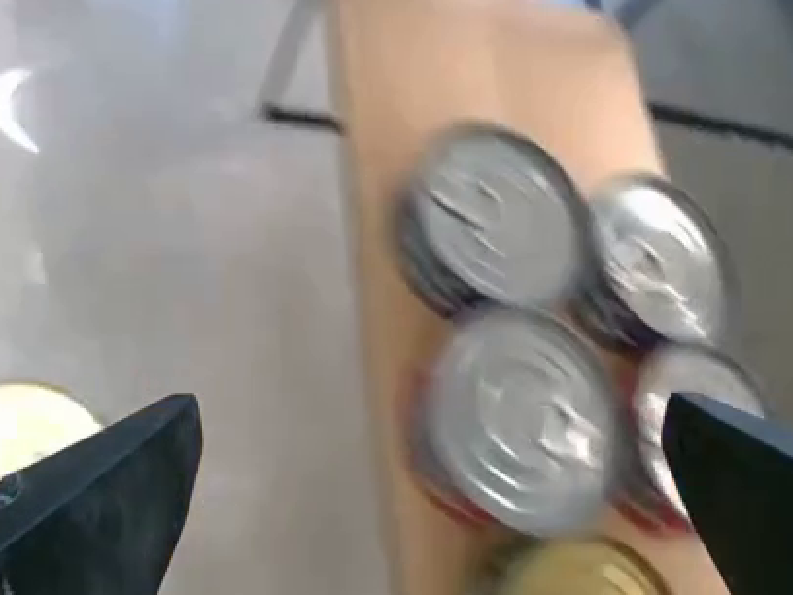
Query: If the gripper stays put, must the silver-topped tin near 492,214 move to the right to align with it? True or false?
Result: False.
Query: As the picture shows it, must the silver tin near 521,413 be moved right or left so that it lines up with the unmoving gripper?
Result: Left.
Query: When the silver-topped tin near 492,214 is moved to the silver tin near 521,413, is the motion up or down in the image?
Result: Down.
